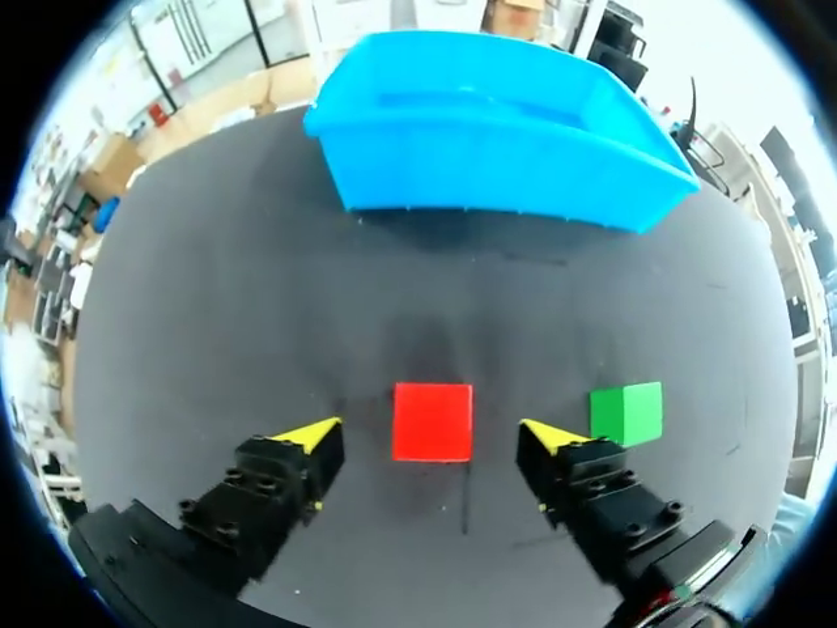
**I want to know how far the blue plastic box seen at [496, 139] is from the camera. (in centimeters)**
Approx. 10.2 cm.

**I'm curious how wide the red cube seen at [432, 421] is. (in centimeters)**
Approx. 3.0 cm.

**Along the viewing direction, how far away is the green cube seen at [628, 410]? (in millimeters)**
Approx. 99 mm.

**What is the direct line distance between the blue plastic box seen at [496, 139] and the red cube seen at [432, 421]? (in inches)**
Approx. 4.8 in.

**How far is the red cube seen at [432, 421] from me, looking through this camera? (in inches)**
Approx. 3.8 in.

